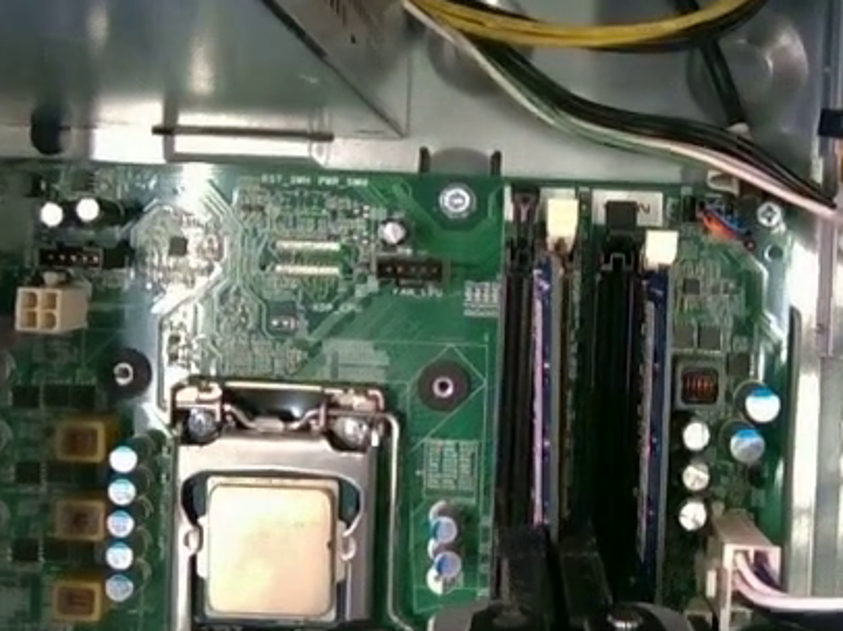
What is the distance between the camera and the silver square processor? Roughly is fine.
The distance from the camera to the silver square processor is 0.19 m.
How wide is the silver square processor, so I know how far to open the claw? Roughly is fine.
To grasp the silver square processor, the gripper must open about 0.03 m.
